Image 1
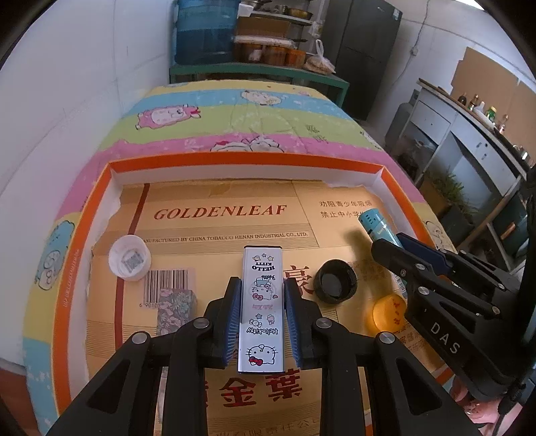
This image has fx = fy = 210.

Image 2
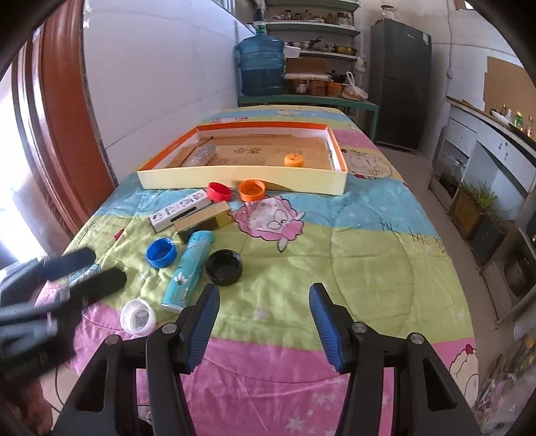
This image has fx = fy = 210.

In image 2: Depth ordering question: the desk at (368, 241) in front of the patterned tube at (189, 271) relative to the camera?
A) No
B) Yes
A

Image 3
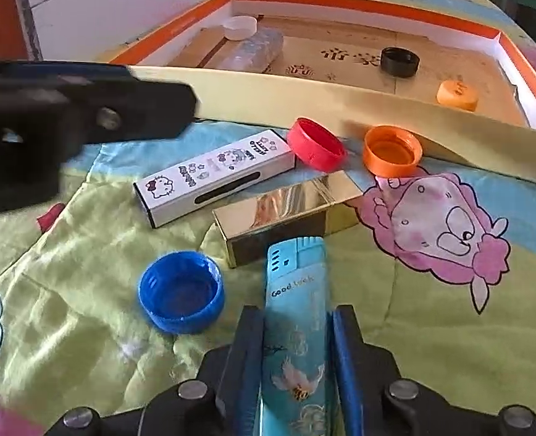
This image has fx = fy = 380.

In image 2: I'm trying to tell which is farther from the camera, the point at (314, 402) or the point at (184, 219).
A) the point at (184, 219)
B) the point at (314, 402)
A

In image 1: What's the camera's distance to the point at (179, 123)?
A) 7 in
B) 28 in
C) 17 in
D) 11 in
D

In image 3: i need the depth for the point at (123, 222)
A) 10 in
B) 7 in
B

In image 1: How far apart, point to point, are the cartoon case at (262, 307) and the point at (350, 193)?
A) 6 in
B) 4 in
A

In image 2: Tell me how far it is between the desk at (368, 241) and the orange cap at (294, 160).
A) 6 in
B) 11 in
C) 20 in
A

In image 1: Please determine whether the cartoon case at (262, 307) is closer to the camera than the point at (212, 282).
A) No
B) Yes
B

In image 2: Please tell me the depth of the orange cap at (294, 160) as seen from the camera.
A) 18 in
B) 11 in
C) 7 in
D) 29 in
B

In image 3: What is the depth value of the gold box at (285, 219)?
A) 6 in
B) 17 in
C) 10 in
A

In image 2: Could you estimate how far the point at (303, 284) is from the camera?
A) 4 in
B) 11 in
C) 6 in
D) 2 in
C

